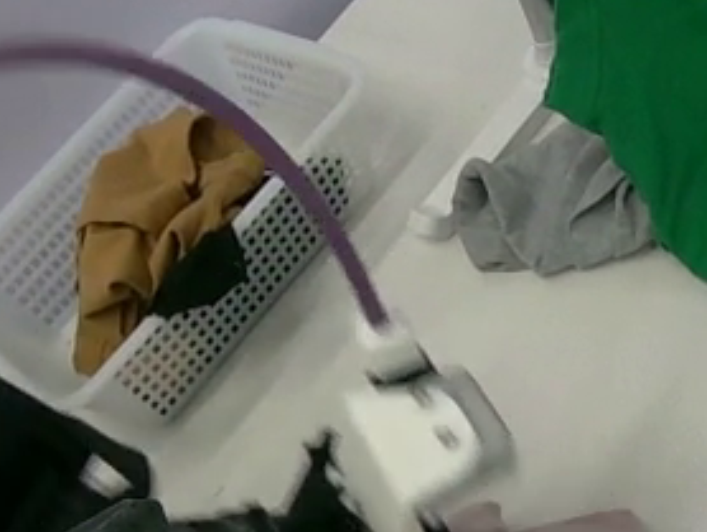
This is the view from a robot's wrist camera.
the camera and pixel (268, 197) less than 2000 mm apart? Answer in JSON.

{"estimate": true}

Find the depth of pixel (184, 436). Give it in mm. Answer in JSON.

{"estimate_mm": 773}

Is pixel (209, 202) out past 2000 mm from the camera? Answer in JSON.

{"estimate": false}

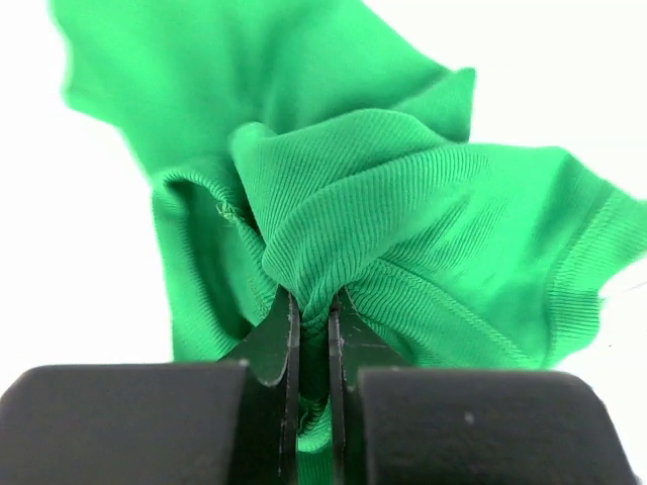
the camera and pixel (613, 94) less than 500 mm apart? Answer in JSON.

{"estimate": true}

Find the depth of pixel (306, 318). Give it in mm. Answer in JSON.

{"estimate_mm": 114}

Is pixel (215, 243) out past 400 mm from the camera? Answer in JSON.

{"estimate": false}

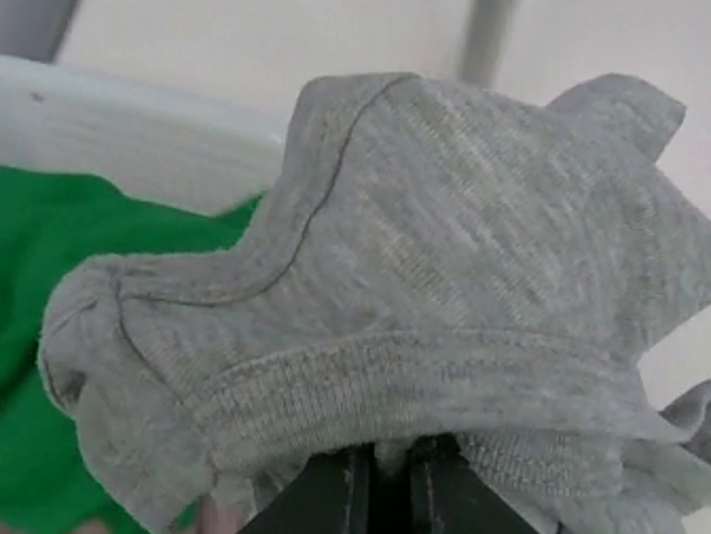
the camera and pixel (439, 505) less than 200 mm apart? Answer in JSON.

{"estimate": true}

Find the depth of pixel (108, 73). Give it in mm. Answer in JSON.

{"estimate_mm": 630}

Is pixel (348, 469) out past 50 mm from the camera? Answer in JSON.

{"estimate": true}

